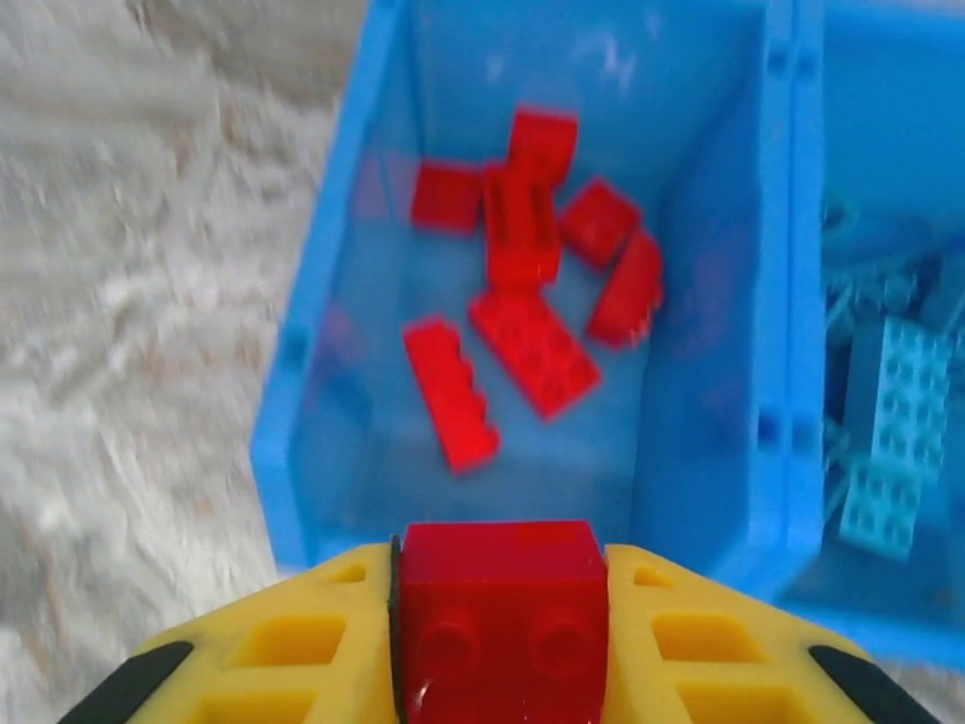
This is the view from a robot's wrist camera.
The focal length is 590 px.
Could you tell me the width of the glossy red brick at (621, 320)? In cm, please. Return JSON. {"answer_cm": 2.7}
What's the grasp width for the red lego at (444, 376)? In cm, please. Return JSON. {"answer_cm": 2.0}
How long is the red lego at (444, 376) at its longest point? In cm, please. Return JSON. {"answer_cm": 6.5}
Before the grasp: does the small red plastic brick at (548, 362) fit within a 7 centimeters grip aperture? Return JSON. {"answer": true}
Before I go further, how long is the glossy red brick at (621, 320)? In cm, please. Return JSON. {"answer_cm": 4.9}
